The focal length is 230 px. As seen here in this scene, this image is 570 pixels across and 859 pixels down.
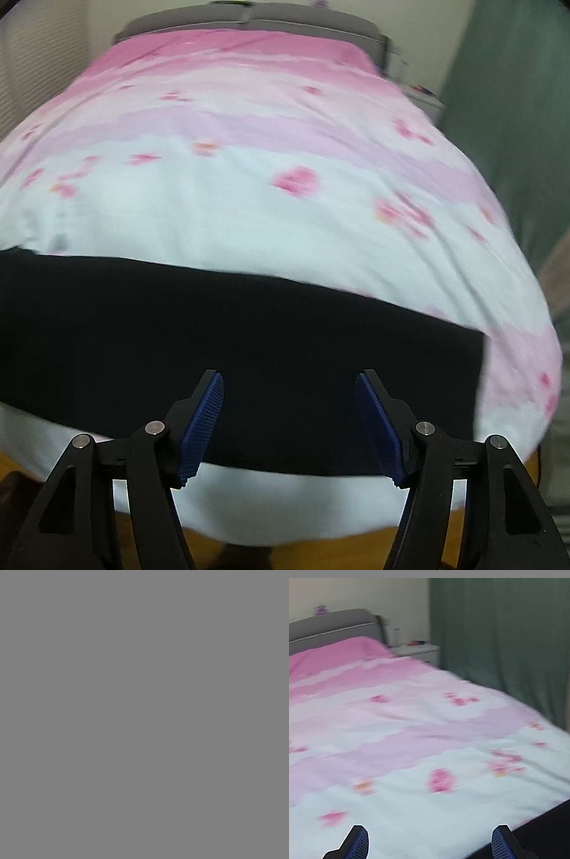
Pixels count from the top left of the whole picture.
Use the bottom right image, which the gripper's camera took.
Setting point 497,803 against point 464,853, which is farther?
point 497,803

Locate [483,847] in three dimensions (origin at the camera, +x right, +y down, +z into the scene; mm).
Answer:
(102, 235, 365)

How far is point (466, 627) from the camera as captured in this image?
1858mm

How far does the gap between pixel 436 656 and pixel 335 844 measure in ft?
6.994

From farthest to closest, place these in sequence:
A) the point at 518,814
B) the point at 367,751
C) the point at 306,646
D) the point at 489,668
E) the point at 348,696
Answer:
the point at 489,668, the point at 306,646, the point at 348,696, the point at 367,751, the point at 518,814

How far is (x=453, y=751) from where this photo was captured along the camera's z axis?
0.595 m

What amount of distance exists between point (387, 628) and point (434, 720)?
1807 mm

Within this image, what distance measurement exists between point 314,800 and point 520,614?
1626 millimetres

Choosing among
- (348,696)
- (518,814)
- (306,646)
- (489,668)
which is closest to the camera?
(518,814)

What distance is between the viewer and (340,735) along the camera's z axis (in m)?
0.647

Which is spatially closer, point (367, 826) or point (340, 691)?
point (367, 826)

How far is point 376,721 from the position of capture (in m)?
0.711

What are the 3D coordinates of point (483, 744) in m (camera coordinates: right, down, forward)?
(0.151, 0.070, 0.625)

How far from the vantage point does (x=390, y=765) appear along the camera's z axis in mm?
541

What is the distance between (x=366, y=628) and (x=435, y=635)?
754 mm

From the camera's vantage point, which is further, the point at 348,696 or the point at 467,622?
the point at 467,622

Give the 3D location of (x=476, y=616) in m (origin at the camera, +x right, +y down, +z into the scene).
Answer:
(0.377, -0.861, 1.739)

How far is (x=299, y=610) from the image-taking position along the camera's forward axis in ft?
5.447

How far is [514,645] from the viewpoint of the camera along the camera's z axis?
1.550 m

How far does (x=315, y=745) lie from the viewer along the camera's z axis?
0.604 metres

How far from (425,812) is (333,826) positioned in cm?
18.8

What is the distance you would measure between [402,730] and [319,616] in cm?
159.9

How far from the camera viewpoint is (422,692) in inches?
35.14
